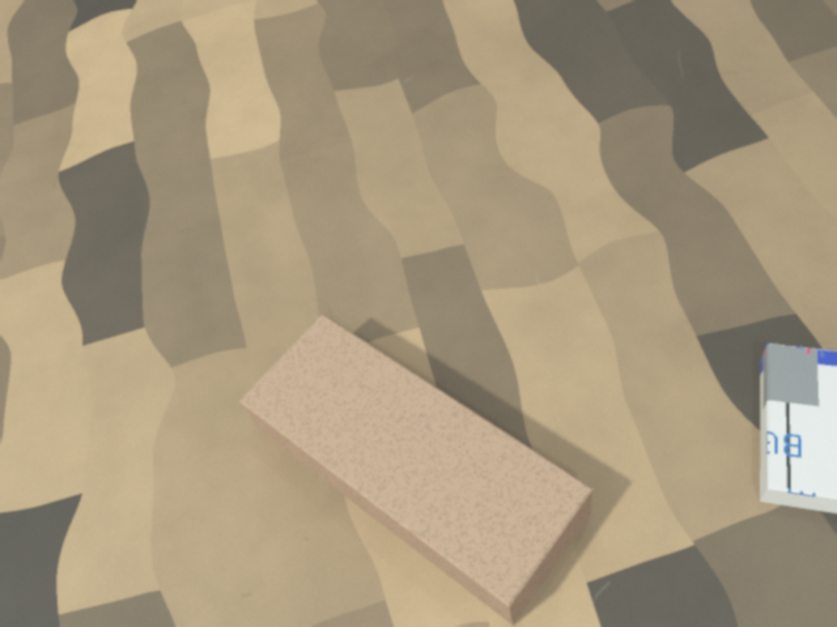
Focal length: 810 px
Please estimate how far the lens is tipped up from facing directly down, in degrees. 34°
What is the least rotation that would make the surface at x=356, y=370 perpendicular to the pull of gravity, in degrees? 0°
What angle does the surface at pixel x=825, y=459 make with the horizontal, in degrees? 0°
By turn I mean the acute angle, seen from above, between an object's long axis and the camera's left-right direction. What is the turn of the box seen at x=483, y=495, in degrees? 39°
